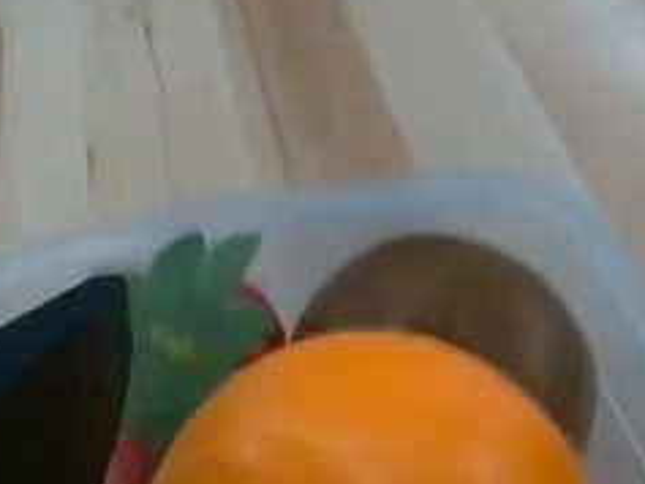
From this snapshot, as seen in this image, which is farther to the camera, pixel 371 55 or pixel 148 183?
pixel 371 55

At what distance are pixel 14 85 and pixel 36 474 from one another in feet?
0.658

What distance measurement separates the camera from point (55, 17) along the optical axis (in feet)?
0.923

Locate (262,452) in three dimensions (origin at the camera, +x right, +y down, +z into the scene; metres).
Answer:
(-0.006, 0.020, 0.089)

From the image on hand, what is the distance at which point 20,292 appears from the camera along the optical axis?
213 mm

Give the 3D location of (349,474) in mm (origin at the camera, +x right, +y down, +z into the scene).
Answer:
(3, 22, 85)

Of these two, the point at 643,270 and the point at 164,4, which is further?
the point at 164,4

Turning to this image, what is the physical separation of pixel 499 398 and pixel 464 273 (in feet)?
0.183

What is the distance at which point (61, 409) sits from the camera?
0.086 m

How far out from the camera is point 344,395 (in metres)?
0.090

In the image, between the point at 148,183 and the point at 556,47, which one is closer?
the point at 148,183

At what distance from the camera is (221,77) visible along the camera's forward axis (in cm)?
26.5

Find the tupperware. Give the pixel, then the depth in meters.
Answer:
[605,270], 0.223 meters

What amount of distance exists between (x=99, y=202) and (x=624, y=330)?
13.5cm

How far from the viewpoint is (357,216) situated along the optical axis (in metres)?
0.231

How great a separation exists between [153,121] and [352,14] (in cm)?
7.9

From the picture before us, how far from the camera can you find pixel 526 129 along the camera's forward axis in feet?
0.834

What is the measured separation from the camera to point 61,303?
0.318 ft
